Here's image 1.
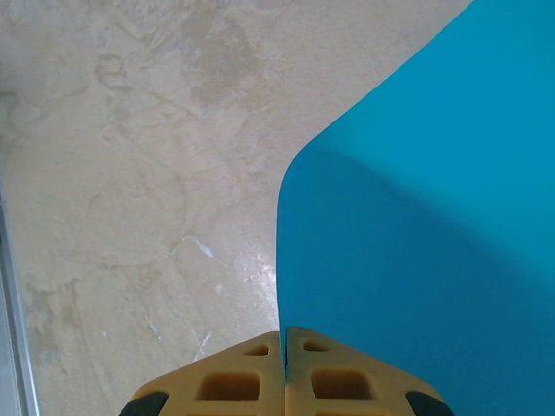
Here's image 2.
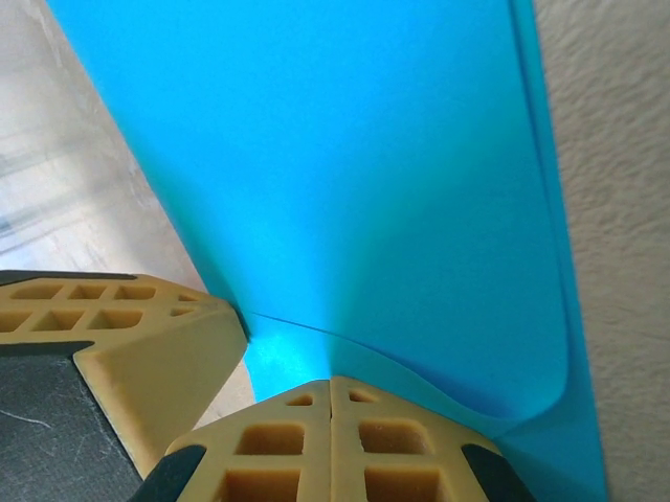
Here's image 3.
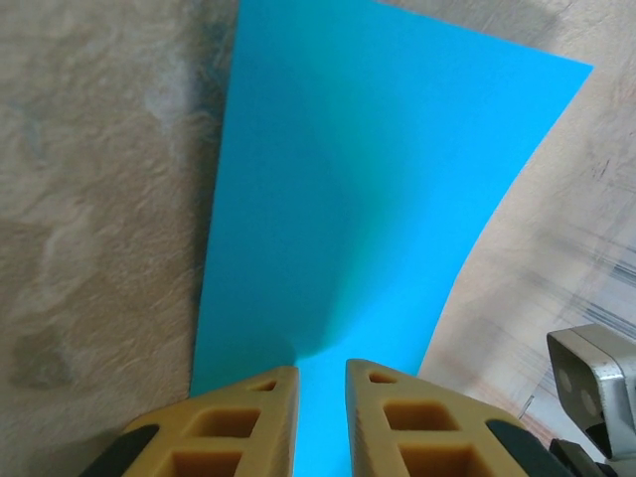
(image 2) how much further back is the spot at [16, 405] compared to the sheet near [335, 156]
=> about 2.2 cm
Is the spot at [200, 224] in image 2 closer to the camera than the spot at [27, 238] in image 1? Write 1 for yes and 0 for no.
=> 1
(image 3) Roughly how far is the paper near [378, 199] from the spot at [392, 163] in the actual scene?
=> about 0.8 cm
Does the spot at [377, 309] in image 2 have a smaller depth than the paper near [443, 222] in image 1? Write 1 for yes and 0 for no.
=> 1
